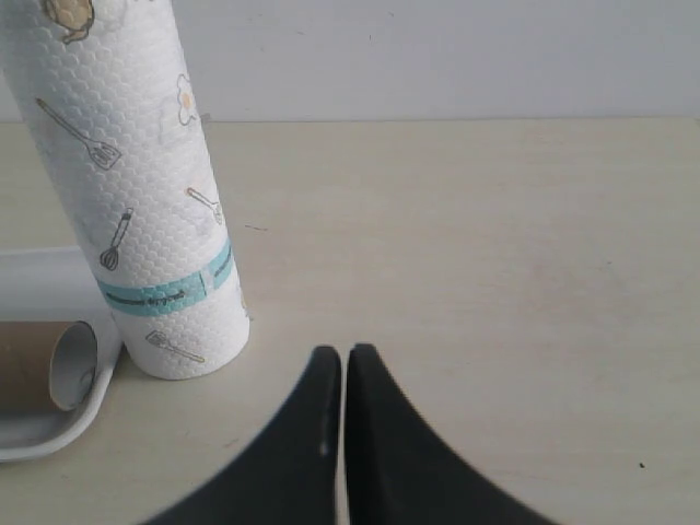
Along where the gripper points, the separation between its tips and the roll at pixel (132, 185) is 15.5 centimeters.
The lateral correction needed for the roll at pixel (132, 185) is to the left.
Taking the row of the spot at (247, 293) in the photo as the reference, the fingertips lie below it.
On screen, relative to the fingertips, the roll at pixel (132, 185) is higher.
